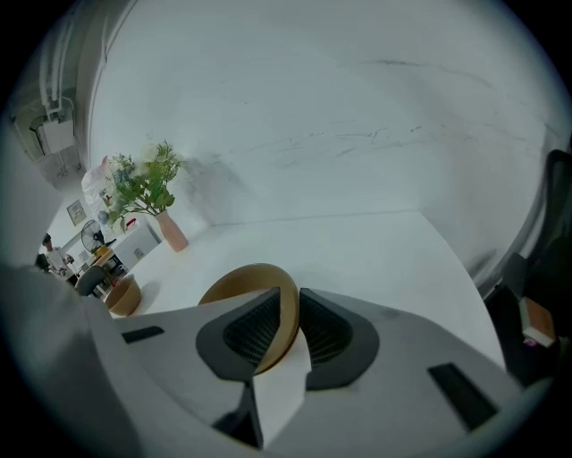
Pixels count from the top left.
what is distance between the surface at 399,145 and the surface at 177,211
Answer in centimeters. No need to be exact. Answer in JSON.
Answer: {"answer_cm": 75}
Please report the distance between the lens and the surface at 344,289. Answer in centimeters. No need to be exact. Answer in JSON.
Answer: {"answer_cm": 16}
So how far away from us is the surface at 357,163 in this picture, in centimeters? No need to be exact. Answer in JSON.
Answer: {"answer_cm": 24}
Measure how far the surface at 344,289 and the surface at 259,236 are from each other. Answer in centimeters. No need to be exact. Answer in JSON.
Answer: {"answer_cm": 22}
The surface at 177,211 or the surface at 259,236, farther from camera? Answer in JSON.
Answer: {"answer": "surface at 177,211"}
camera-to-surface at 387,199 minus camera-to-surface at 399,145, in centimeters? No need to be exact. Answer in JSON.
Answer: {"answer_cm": 6}
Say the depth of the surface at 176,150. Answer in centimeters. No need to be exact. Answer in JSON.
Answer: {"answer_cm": 33}
